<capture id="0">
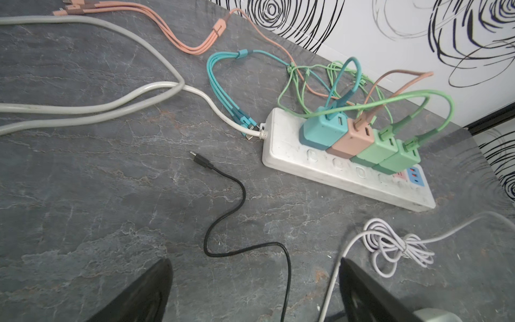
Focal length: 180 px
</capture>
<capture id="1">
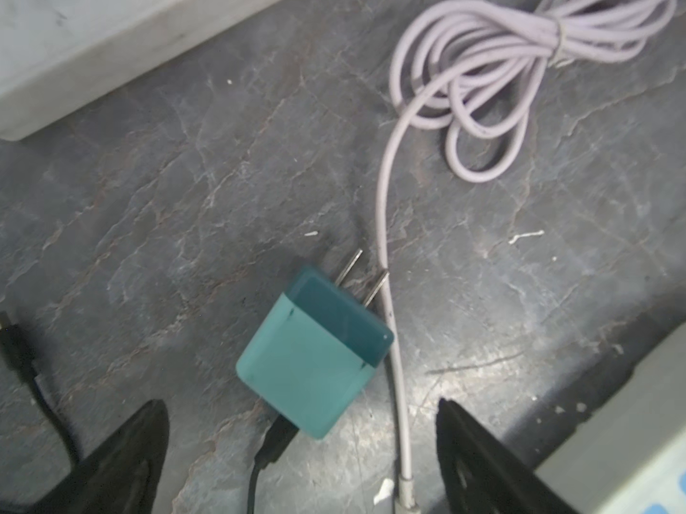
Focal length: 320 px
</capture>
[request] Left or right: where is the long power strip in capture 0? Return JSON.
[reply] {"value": "right"}
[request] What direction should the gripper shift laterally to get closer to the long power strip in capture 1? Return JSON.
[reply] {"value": "left"}
